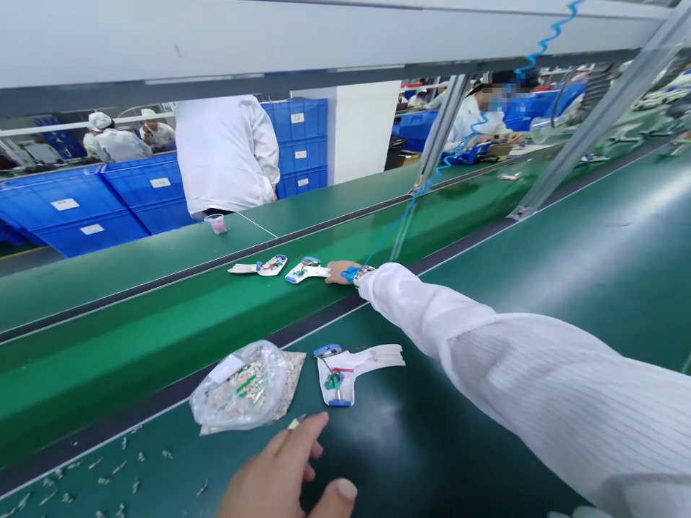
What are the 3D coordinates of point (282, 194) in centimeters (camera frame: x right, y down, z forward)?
(-56.7, -77.4, 196.6)

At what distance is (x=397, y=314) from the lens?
34.0cm

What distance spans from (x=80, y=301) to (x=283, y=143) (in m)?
1.734

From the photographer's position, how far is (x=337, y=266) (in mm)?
545

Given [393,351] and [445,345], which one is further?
[393,351]

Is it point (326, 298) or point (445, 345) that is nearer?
point (445, 345)

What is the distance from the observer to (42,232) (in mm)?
991

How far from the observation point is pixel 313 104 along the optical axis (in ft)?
5.155

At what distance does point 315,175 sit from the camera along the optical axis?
6.597 ft

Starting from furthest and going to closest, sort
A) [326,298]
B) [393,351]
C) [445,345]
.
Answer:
[326,298] → [393,351] → [445,345]

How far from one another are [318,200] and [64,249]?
1.763 m

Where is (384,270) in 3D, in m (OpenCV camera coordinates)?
(0.061, 0.025, 0.416)

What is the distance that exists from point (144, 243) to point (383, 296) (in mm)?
870

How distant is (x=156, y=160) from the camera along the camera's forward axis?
4.431ft

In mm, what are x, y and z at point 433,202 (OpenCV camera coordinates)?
(692, -624, 2138)

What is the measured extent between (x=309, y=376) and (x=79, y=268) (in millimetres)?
833

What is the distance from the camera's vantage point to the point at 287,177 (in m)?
1.812

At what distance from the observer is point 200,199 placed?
947 millimetres

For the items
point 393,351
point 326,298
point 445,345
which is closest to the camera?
point 445,345

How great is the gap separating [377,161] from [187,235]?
234.4 cm

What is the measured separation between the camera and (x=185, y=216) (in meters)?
1.431

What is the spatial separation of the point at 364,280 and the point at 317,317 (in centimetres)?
14.1
